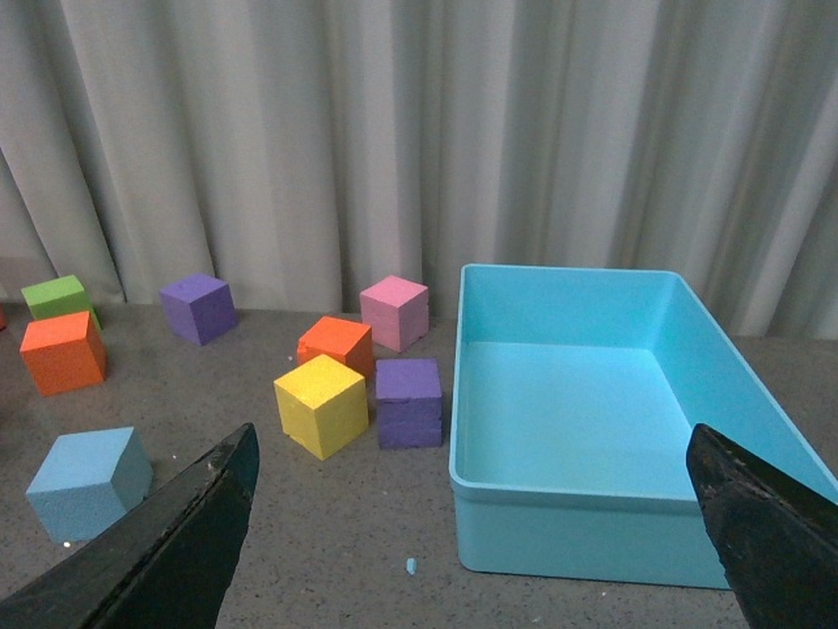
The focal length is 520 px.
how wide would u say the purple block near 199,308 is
Roughly 84 mm
